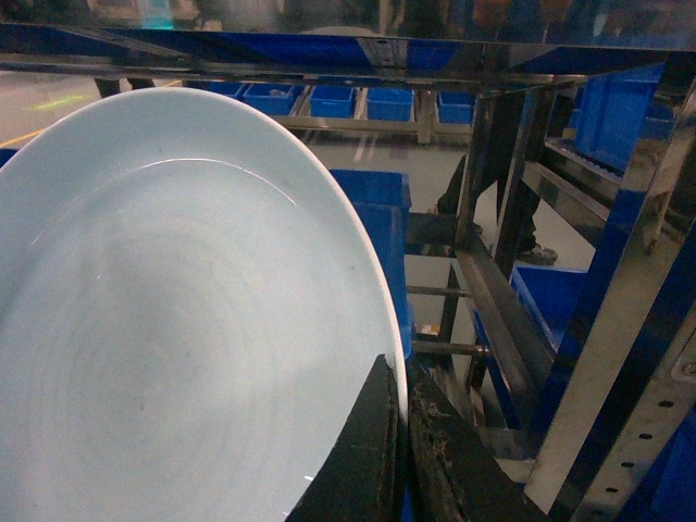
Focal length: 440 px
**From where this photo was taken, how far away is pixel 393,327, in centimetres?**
9.1

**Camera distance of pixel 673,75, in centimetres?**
26.7

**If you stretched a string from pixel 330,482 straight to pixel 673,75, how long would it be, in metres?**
0.323

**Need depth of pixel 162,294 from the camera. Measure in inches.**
5.3

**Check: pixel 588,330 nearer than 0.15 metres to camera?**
no

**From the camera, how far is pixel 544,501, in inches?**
19.3

